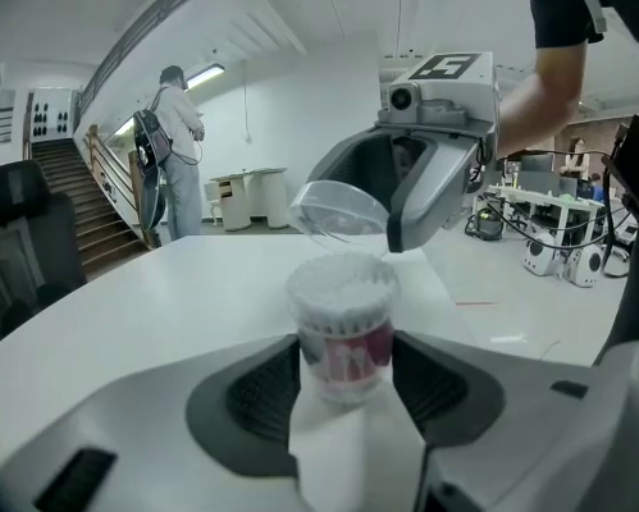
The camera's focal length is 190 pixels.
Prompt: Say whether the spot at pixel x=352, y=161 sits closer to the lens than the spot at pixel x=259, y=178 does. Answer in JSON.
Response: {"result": true}

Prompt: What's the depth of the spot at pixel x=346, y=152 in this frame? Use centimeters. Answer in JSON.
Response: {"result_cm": 14.9}

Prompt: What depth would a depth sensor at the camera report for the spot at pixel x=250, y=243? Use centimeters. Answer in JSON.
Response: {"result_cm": 43.3}

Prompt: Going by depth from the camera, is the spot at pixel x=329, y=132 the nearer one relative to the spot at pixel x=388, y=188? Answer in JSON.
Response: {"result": false}

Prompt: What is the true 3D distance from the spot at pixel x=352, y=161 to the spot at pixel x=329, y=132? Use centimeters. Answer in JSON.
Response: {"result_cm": 272.8}

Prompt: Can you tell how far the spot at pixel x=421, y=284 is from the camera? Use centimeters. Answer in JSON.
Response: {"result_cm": 23.3}

